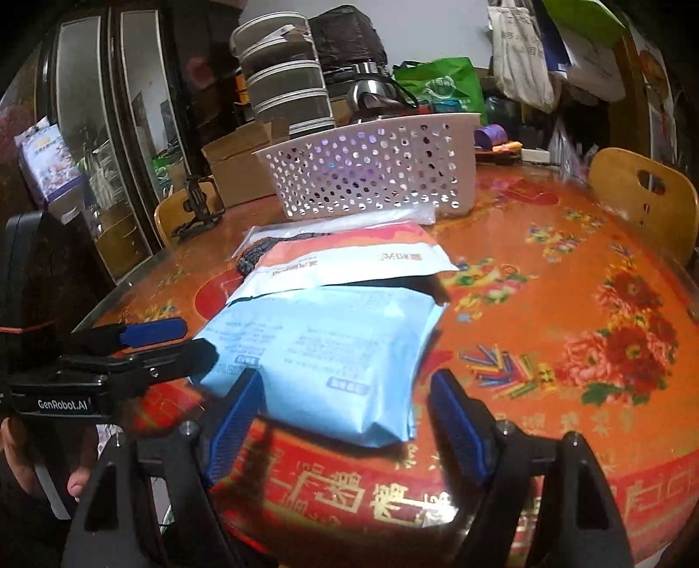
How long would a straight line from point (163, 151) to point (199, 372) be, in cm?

about 259.0 cm

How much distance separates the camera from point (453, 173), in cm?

about 24.3 cm

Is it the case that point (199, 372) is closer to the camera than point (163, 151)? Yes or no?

yes

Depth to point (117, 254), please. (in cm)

about 84.6 cm

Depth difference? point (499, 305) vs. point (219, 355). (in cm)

about 3.3 cm

